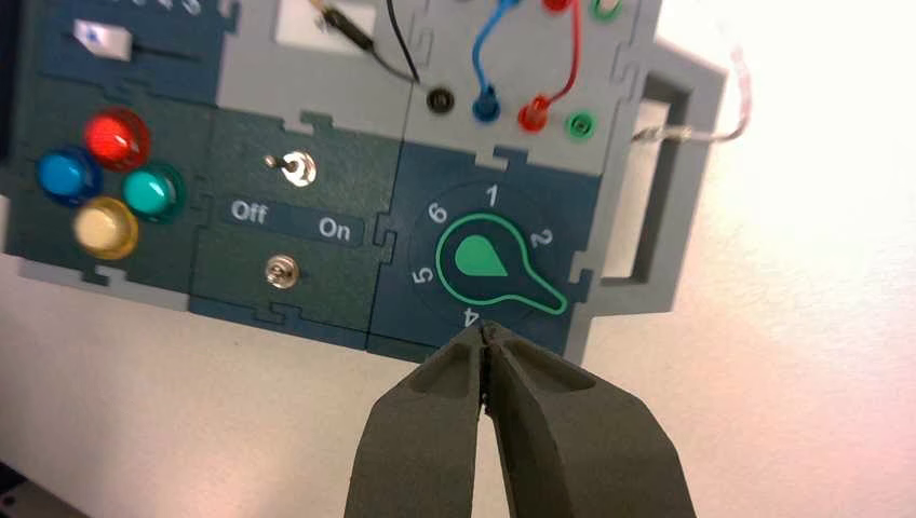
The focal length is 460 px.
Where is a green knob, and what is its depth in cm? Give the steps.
Location: (481, 260)
Edges: (459, 301), (528, 253)
Apparent size = sqrt((528 - 459)^2 + (301 - 253)^2) = 84 px
Physical size ≈ 3.8 cm
Distance from the camera = focal length * physical size / apparent size = 460 * 3.8 / 84 = 20.8 cm
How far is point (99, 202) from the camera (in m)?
0.241
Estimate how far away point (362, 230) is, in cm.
23.5
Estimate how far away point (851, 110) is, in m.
0.289
